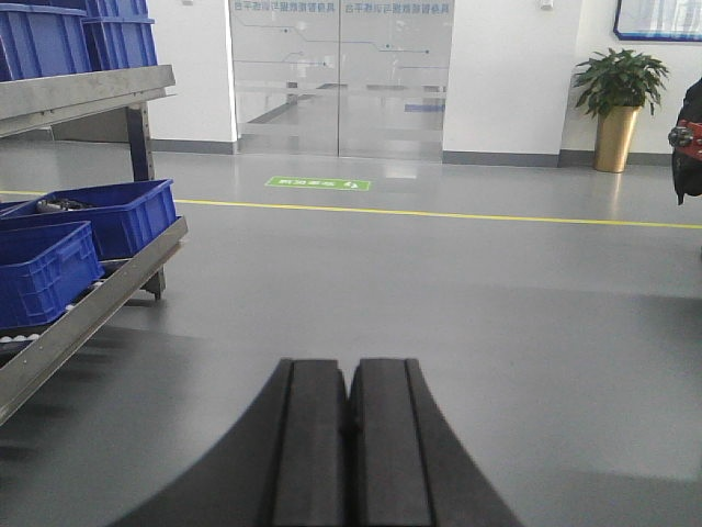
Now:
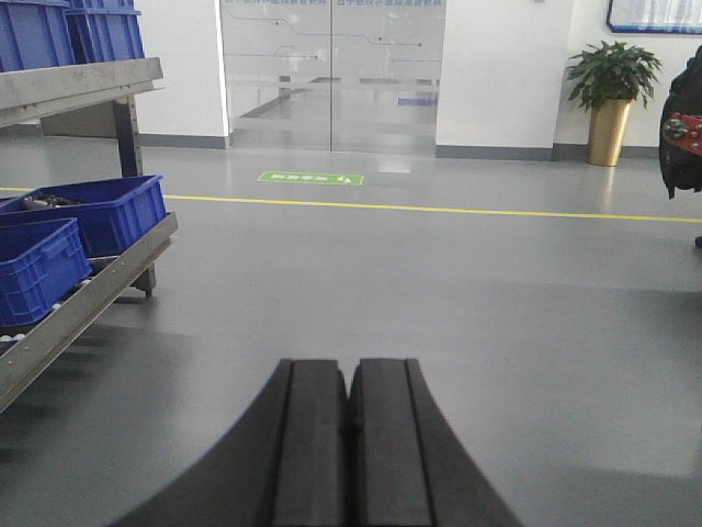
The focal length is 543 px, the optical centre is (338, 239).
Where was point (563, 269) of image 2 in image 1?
[569, 275]
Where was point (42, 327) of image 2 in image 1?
[55, 328]
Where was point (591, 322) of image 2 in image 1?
[596, 327]
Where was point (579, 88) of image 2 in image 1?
[586, 95]
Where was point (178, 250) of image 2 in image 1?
[187, 254]
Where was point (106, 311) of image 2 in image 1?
[117, 313]
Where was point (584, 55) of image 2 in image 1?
[591, 62]
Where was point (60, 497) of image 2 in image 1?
[72, 494]
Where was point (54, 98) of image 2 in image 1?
[69, 104]
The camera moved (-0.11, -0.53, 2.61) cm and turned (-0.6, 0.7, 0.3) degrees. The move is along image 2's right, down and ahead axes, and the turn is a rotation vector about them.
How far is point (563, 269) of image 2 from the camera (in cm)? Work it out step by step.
In image 1: (569, 275)
Lens distortion: small
Without the rotation = (569, 275) rotated by (0.6, -0.7, -0.3) degrees = (561, 268)
Disparity in x = 561 - 563 = -2 px, too small to triangulate
Depth by eye ≈ 243.4 cm
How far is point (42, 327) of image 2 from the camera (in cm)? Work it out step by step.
In image 1: (55, 328)
Lens distortion: small
Without the rotation = (55, 328) rotated by (0.6, -0.7, -0.3) degrees = (47, 324)
Disparity in x = 47 - 42 = 5 px, too small to triangulate
Depth by eye ≈ 119.4 cm
